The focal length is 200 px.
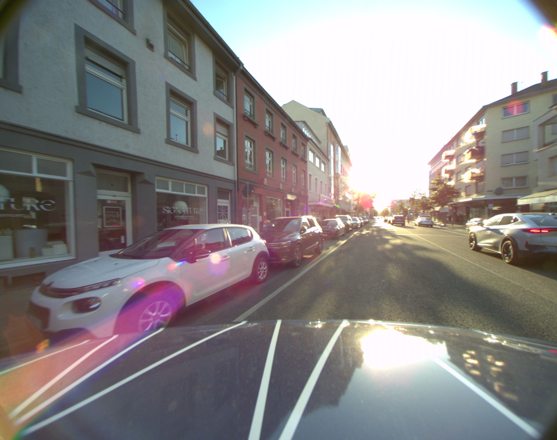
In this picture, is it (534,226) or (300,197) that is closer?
(534,226)

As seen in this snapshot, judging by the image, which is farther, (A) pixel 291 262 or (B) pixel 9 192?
(B) pixel 9 192

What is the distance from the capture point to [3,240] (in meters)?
4.46

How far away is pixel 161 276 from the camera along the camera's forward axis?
2638 millimetres

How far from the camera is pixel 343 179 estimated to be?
138 ft

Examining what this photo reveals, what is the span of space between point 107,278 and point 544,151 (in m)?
30.3

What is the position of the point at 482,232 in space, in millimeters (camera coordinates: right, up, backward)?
(7989, -428, -7681)

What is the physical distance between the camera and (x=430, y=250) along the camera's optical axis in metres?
9.15

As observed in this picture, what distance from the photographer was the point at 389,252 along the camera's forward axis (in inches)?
355

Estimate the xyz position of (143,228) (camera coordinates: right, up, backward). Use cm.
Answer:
(-452, -20, -649)

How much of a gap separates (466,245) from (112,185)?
16.6 m

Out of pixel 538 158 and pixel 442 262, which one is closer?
pixel 442 262

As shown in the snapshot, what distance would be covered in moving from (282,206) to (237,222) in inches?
230

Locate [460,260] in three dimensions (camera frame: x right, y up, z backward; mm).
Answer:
(6570, -1405, -7116)

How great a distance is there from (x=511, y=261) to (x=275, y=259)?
278 inches

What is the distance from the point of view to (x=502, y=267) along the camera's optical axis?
6179mm

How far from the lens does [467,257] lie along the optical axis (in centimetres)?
772

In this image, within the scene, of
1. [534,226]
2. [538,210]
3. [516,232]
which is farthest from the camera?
[538,210]

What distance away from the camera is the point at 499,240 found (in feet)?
21.3

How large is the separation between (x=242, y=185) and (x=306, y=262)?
5.84 m

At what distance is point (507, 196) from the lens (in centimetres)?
2428

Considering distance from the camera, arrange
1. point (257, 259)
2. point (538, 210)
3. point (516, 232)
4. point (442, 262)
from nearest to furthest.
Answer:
point (257, 259), point (516, 232), point (442, 262), point (538, 210)

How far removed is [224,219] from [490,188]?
35.6 metres
